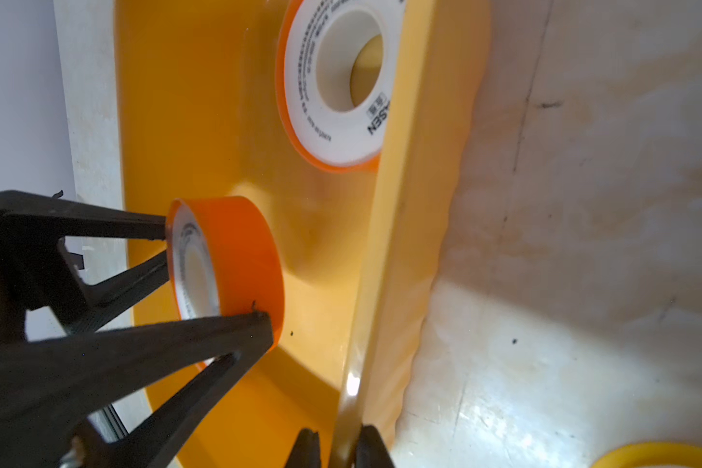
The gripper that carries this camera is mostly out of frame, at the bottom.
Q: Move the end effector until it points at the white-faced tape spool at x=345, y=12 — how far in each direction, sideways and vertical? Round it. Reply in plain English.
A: 0 cm right and 11 cm up in the gripper's frame.
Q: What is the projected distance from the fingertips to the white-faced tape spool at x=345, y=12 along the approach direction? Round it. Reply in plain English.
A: Around 9 cm forward.
